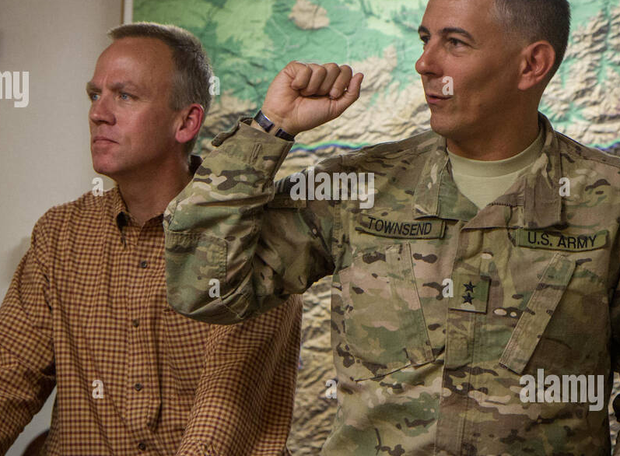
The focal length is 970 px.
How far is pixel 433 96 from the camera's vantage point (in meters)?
1.47

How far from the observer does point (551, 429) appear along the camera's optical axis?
1.41m

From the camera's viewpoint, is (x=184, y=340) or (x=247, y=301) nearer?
(x=247, y=301)

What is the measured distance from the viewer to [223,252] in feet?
4.64

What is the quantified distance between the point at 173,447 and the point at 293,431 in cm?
118

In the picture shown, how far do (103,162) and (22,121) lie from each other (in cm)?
143

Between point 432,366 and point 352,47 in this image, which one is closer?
point 432,366

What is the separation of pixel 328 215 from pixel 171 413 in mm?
501

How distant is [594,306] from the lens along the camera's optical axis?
1.43m

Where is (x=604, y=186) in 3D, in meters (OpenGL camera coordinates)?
(0.45, 0.06, -1.48)

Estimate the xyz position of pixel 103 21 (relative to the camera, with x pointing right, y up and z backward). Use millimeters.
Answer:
(-642, 644, -3038)

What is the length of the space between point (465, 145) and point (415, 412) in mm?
423

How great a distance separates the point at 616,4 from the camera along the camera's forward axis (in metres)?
2.76

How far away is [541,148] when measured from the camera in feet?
5.07

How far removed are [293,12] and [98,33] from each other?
62 cm

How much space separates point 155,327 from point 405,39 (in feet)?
4.70

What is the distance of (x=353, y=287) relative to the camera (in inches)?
58.8

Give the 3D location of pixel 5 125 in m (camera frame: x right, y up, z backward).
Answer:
(-0.96, 0.32, -3.09)

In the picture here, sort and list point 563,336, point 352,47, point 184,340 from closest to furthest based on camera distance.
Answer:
1. point 563,336
2. point 184,340
3. point 352,47

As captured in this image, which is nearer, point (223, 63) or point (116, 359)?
point (116, 359)

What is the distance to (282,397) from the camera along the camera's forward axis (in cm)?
175

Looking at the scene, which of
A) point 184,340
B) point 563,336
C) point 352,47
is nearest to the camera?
point 563,336

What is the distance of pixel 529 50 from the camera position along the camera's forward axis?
1.52 m
